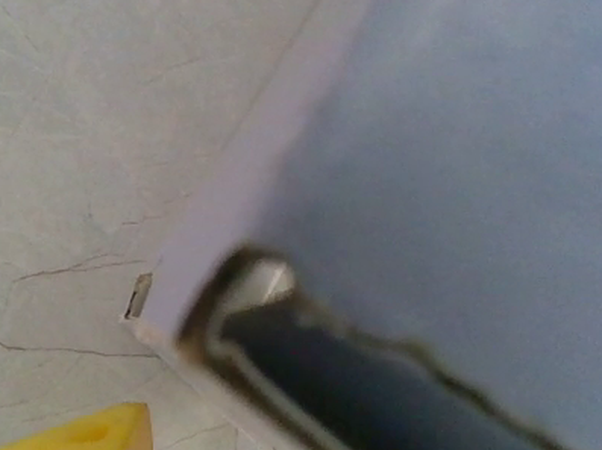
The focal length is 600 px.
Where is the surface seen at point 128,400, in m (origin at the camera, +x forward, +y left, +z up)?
(0.139, 0.041, -0.042)

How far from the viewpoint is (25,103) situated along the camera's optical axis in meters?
0.14

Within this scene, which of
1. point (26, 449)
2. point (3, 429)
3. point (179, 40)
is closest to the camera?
point (26, 449)

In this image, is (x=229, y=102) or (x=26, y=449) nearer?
(x=26, y=449)

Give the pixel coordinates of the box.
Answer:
(511,120)

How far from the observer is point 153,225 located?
0.15 metres

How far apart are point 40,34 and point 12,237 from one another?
0.168 ft

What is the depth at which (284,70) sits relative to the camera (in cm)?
16.5

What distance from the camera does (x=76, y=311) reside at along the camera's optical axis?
13.7cm

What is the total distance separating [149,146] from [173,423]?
6.9 centimetres

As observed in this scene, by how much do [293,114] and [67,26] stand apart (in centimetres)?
6.3

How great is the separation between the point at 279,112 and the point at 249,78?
13mm

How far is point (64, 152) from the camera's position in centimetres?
14.0

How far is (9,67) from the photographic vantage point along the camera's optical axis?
0.14 metres

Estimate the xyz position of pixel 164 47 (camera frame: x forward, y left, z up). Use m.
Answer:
(0.152, 0.036, 0.047)

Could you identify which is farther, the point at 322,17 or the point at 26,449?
the point at 322,17

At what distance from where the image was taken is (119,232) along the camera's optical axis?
143 mm

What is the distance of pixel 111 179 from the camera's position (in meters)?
0.14
